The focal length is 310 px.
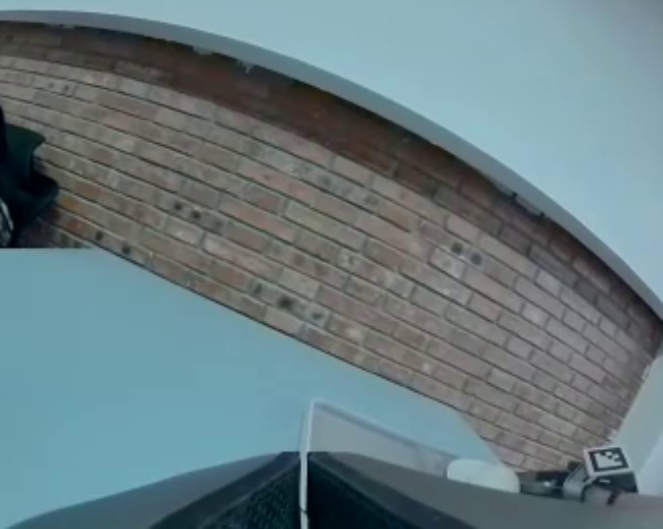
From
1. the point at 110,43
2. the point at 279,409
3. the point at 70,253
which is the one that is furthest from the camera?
the point at 110,43

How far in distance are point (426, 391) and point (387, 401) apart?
10.86 inches

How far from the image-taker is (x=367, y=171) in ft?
2.874

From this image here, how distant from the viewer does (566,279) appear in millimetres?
938

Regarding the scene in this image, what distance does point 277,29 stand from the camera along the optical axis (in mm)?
718

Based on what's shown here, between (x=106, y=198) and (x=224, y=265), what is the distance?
1.461 ft

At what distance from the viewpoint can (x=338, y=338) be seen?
87.2 cm

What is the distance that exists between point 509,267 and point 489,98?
49.7cm

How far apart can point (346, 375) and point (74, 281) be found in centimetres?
66.7

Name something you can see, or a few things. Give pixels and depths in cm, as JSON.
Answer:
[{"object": "tray", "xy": [371, 442], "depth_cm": 42.5}]

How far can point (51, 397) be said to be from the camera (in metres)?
0.217

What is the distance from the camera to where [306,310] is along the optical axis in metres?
0.864

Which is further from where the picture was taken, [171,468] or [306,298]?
[306,298]

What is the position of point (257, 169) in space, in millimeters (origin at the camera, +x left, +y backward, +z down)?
(206, -849, -273)

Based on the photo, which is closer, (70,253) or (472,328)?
(70,253)

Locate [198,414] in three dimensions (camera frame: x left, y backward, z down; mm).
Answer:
(163, -327, 183)

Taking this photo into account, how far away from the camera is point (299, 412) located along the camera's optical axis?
0.455 metres

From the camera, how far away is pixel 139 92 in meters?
0.812
